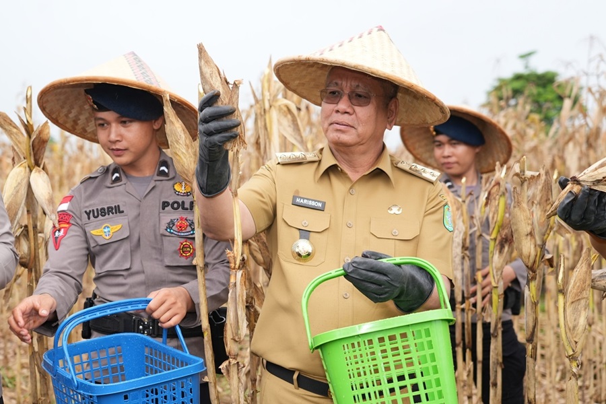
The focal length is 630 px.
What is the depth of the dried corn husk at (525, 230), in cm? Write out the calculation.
Edges: (517, 189), (531, 271)
True size ≈ 27.5 cm
Size in pixels = sqrt((531 - 517)^2 + (271 - 189)^2) = 83 px
Depth = focal length * true size / size in pixels = 630 * 27.5 / 83 = 208.7 cm
